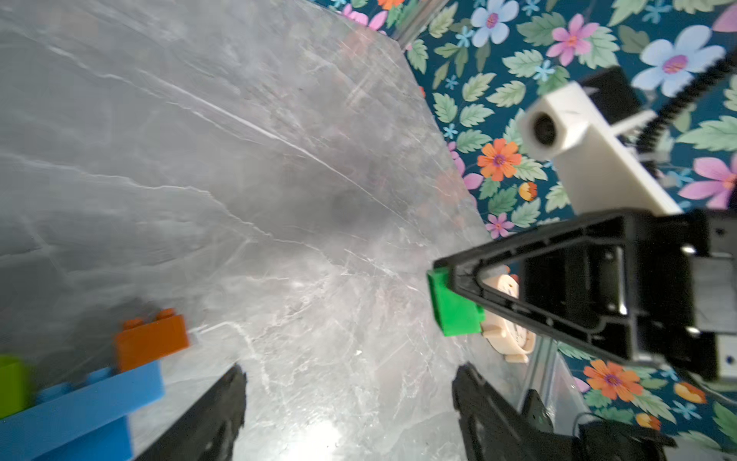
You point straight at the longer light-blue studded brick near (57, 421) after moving one hundred thirty-nine millimetres to the left and forty millimetres down.
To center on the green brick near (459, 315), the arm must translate right.
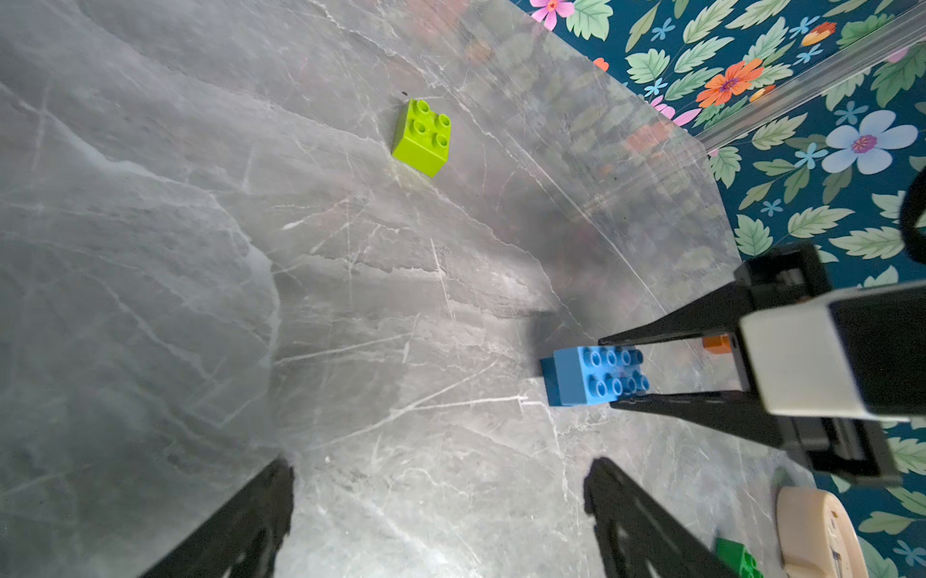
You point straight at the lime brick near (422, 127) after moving fifteen millimetres to the left and eighty-two millimetres up.
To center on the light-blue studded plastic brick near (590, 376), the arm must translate right.
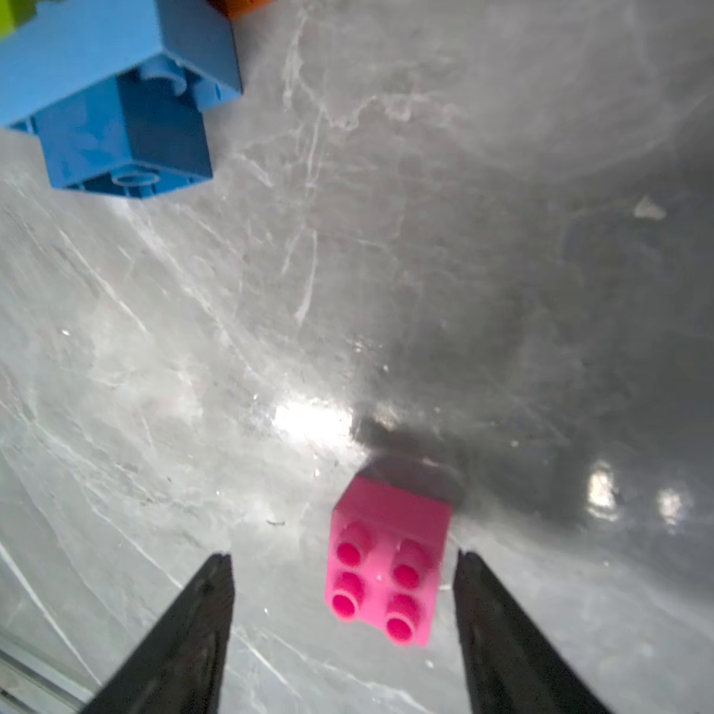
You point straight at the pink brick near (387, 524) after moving fourteen millimetres to the right and one millimetre up.
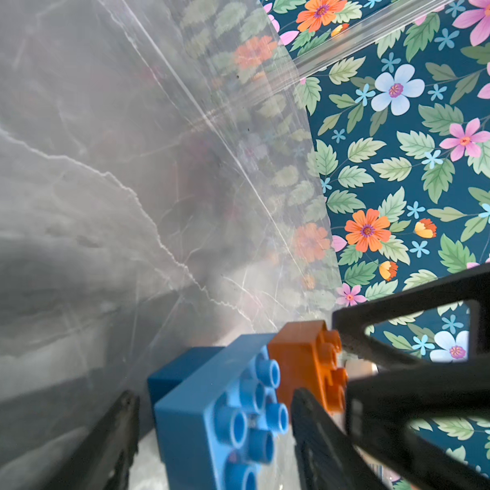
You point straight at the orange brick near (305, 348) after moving thirty-two millimetres to the right and ten millimetres up.
